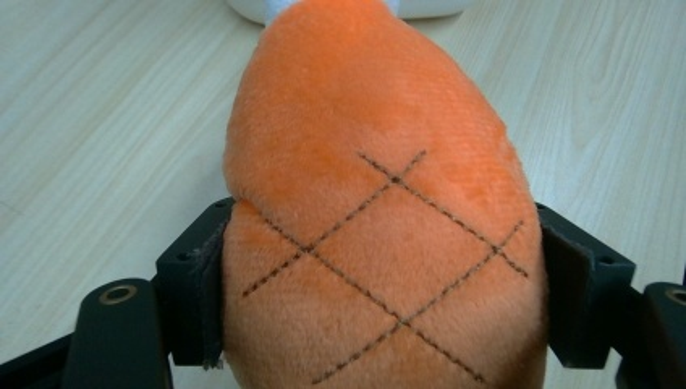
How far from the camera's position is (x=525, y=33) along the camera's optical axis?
0.752ft

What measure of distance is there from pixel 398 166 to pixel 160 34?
21.6cm

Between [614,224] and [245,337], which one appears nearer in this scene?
[245,337]

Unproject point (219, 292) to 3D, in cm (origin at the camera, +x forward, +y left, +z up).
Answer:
(7.4, 2.6, -2.1)

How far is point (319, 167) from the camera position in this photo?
6.8 centimetres

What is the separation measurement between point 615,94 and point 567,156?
0.058 meters

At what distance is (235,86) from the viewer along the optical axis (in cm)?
20.8

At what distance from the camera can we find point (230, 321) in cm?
7.0

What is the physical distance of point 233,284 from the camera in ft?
0.230

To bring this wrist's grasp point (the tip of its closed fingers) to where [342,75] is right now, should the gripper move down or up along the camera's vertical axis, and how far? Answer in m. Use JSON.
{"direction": "up", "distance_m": 0.032}

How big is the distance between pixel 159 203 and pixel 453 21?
0.694ft

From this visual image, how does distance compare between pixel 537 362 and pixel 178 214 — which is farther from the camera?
pixel 178 214

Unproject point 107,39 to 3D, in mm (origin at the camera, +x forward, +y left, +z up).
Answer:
(215, 145, 96)

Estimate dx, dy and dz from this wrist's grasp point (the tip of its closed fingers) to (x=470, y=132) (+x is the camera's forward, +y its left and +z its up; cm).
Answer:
(-4.2, -1.6, 2.0)

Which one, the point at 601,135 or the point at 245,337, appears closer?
the point at 245,337

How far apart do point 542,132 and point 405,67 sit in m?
0.169

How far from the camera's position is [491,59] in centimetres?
22.1

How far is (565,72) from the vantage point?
22.0cm

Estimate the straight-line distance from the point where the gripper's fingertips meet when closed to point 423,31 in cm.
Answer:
16.5

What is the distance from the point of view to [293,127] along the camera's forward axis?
0.235 feet

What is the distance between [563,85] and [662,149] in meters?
0.067

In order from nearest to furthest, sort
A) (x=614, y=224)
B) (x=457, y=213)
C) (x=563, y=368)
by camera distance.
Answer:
(x=457, y=213), (x=563, y=368), (x=614, y=224)

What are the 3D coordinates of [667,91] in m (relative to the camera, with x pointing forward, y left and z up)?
(0.218, -0.203, 0.065)

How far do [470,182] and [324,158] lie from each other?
1.12 inches

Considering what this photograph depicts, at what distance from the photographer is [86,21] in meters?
0.218

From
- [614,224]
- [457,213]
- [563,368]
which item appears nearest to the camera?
[457,213]

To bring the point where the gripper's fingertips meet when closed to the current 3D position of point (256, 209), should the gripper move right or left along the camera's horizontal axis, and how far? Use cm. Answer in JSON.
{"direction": "left", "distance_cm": 2.7}
